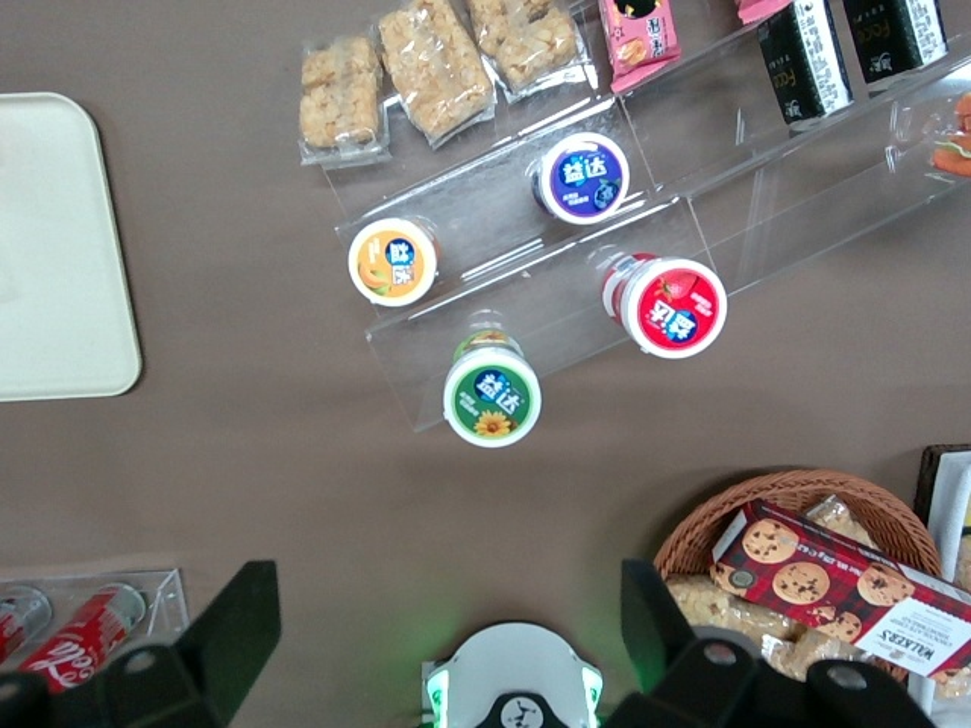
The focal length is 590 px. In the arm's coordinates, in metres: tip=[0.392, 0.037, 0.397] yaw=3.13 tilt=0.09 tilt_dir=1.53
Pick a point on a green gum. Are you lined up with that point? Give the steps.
Green gum: pixel (492, 399)
Where the gripper would land: (476, 392)
Error right in the picture ≈ 0.009 m
Error up in the picture ≈ -0.004 m
Picture right, in the arm's axes = (cos(yaw), sin(yaw)) = (cos(3.13), sin(3.13)) = (-1.000, 0.012)
Picture up, in the arm's axes = (-sin(yaw), cos(yaw)) = (-0.012, -1.000)
Move = error right × picture right + error up × picture up = 0.009 × (-1.000, 0.012) + (-0.004) × (-0.012, -1.000) = (-0.009, 0.004) m
New position = tip + move = (0.392, 0.037) + (-0.009, 0.004) = (0.383, 0.041) m
Distance to move = √((-0.009)² + 0.004²) = 0.010 m
Lined up (within 0.02 m)? 0.010 < 0.02, so yes
